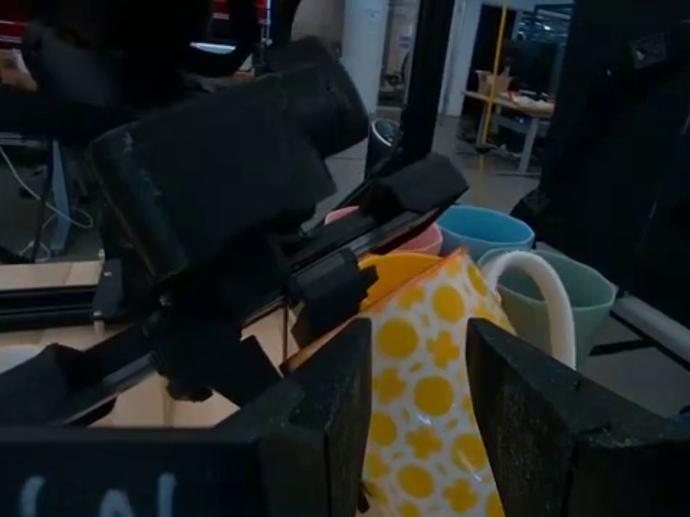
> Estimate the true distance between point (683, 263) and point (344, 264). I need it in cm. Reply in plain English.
Measured point to point, point (683, 263) and point (344, 264) are 274 centimetres apart.
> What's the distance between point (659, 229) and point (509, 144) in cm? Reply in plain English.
The distance of point (659, 229) from point (509, 144) is about 273 centimetres.
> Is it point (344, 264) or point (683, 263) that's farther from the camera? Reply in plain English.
Measured from the camera, the farther of point (344, 264) and point (683, 263) is point (683, 263).
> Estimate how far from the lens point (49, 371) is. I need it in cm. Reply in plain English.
The camera sees point (49, 371) at a depth of 14 centimetres.
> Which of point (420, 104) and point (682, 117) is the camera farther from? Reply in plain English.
Of the two, point (420, 104) and point (682, 117), the farther is point (682, 117).
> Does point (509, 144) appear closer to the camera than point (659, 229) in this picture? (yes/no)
No.
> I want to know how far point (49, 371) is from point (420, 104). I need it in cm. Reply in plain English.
Going straight from point (49, 371) to point (420, 104) covers 57 centimetres.
